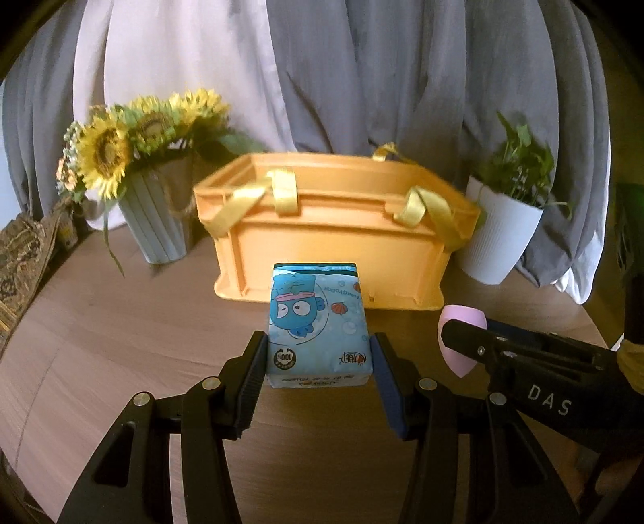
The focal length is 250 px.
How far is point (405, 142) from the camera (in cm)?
36.2
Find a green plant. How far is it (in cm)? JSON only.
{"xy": [502, 238], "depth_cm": 28.4}
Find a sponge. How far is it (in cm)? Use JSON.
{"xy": [462, 364], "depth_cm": 13.6}
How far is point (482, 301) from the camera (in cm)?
31.1
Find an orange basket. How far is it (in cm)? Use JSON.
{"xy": [333, 246], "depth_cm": 24.3}
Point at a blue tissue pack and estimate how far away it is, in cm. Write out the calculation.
Location: (317, 327)
Edges: (268, 326), (366, 325)
Span in pixels = √((366 - 268)² + (326 - 325)²) = 98 px
Actual span ≈ 4.8 cm
Depth = focal length · actual span / span in pixels = 250 · 4.8 / 98 = 12.2 cm
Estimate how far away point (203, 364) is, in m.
0.22
